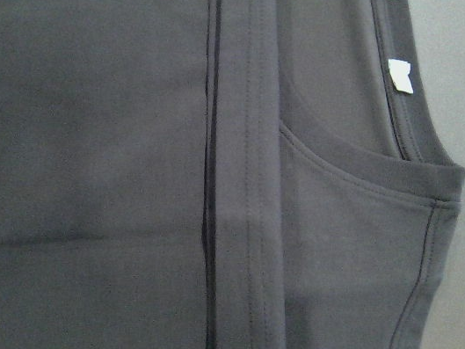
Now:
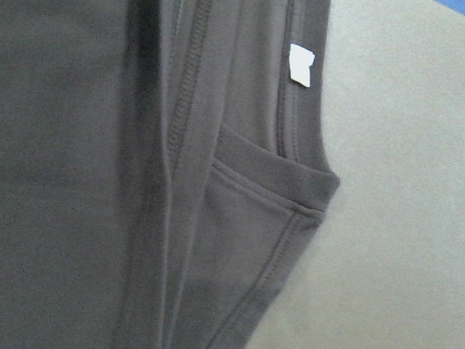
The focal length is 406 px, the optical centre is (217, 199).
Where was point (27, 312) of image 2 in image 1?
[237, 340]
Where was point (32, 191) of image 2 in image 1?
[215, 237]
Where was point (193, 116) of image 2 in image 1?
[324, 143]
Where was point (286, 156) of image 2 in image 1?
[410, 159]
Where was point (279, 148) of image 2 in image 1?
[403, 153]
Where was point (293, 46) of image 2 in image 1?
[390, 61]
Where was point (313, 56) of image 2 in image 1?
[409, 65]
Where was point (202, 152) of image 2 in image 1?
[339, 172]
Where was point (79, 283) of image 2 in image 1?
[271, 307]
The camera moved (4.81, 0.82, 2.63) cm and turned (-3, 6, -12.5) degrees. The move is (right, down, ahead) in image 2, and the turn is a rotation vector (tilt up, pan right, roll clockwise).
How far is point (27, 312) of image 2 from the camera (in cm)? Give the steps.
In image 1: (237, 340)
Lens distortion: small
With the camera's turn undone = (237, 340) rotated by (3, -6, 12.5) degrees = (166, 314)
Parallax in x = 166 − 27 = 139 px
Pixels from centre = 166 − 217 = -51 px
Depth = (focal length × move right − pixels from centre × move ahead) ÷ parallax = (406 × 4.81 − (-51) × 2.63) ÷ 139 = (1952.86 − (-134.13)) ÷ 139 = 2086.99 ÷ 139 = 15.0 cm
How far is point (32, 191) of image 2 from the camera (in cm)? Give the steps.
In image 1: (215, 237)
Lens distortion: small
With the camera's turn undone = (215, 237) rotated by (3, -6, 12.5) degrees = (167, 210)
Parallax in x = 167 − 32 = 135 px
Pixels from centre = 167 − 217 = -50 px
Depth = (focal length × move right − pixels from centre × move ahead) ÷ parallax = (406 × 4.81 − (-50) × 2.63) ÷ 135 = (1952.86 − (-131.5)) ÷ 135 = 2084.36 ÷ 135 = 15.4 cm
